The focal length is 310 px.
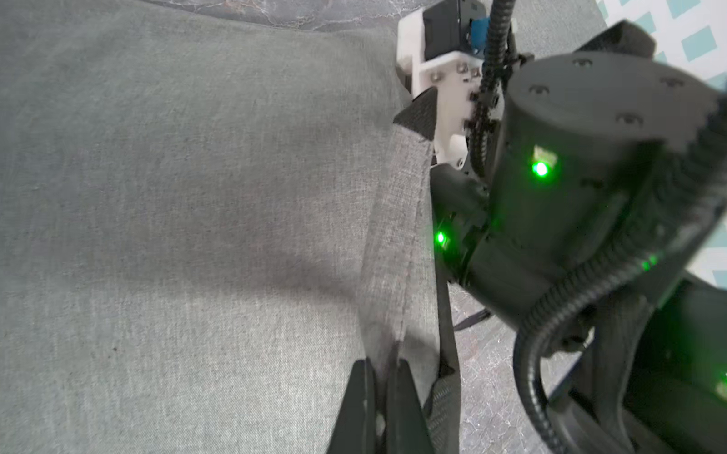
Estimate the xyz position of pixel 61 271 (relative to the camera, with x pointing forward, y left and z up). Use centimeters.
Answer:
(19.1, 17.9, -2.4)

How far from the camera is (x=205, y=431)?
194 millimetres

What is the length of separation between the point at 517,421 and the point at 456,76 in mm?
322

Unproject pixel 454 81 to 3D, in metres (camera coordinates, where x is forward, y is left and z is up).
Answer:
(0.169, -0.053, 0.079)

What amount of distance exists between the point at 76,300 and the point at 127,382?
0.179 ft

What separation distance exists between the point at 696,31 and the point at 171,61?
627 mm

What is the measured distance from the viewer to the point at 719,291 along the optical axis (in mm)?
81

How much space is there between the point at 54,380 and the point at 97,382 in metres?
0.020

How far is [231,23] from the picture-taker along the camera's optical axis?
0.248 metres

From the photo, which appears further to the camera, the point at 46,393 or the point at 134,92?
the point at 134,92

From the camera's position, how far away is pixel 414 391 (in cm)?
8.4

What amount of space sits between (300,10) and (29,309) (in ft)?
1.001

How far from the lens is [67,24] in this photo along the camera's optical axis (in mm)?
213

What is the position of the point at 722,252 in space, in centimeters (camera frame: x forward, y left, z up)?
(40.6, -50.5, -3.4)

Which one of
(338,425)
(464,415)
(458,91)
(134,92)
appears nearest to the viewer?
(338,425)

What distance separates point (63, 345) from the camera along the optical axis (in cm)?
18.6

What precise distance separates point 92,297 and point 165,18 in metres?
0.193

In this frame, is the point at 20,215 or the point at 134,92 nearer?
the point at 20,215

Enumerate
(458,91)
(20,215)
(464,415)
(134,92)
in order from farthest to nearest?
(464,415)
(134,92)
(20,215)
(458,91)

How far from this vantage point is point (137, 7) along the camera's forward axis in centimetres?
22.9

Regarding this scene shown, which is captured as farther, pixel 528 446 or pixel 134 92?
pixel 528 446

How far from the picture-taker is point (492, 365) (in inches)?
12.37

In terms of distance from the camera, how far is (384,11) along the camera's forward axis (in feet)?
1.089
